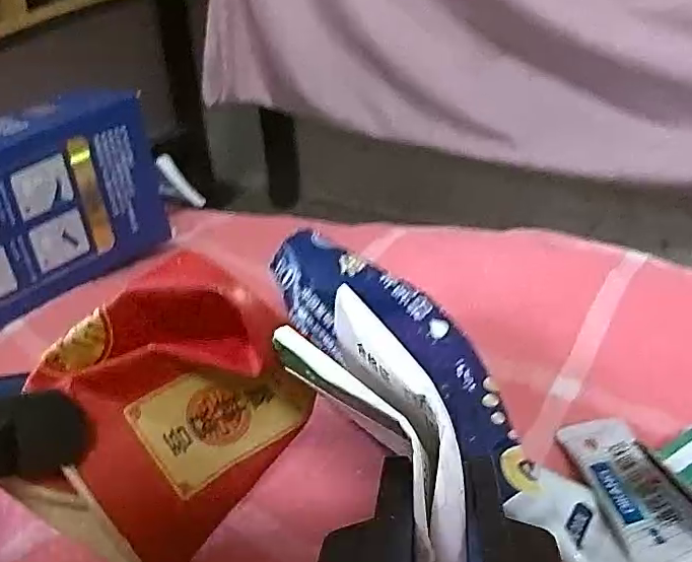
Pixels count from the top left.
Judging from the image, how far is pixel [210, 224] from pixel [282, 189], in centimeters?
109.3
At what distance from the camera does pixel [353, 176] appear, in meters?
1.320
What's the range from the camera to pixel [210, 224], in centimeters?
32.7
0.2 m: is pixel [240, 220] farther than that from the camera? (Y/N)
Y
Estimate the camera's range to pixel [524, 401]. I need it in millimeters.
205
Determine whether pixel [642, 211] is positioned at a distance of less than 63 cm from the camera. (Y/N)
N
